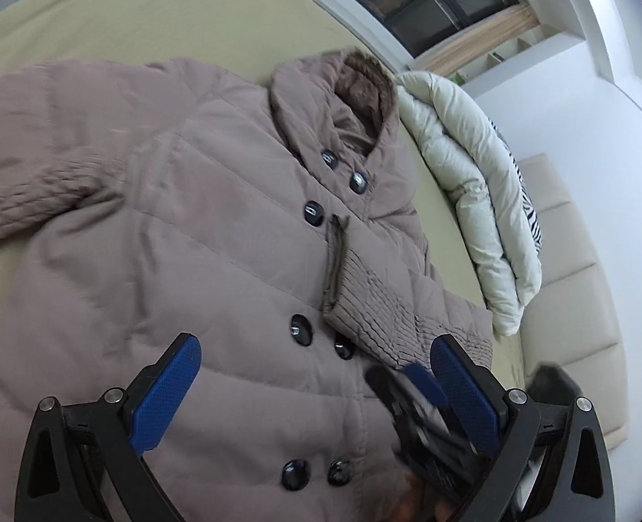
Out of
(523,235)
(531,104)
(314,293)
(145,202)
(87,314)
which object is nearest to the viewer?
(87,314)

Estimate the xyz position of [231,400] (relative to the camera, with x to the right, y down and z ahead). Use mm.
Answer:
(-61, 96, 170)

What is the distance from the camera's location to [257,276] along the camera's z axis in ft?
0.741

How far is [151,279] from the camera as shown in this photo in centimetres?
16.2

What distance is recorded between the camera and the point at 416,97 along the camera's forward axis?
0.863 meters

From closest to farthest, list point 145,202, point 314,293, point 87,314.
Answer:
point 87,314
point 145,202
point 314,293

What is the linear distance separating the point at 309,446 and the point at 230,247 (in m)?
0.176

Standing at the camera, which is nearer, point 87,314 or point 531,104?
point 87,314

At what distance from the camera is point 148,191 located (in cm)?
17.3

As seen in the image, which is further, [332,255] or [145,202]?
[332,255]

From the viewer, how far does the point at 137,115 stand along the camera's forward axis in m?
0.177

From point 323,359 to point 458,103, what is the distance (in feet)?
3.160

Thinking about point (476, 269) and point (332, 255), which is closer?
point (332, 255)

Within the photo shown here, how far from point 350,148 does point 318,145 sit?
0.271ft

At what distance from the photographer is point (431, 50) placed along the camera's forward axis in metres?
2.300

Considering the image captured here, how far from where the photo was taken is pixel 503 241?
787mm

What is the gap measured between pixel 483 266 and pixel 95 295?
3.102 feet

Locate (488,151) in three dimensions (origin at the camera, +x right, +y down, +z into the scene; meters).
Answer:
(0.558, -0.363, 0.766)

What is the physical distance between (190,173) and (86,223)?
0.096 meters

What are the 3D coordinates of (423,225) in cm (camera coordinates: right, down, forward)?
(24.9, -8.6, 64.7)

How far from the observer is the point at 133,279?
152 mm

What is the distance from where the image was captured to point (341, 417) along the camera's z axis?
22.7cm

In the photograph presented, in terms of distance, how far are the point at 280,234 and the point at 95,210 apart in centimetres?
16.6
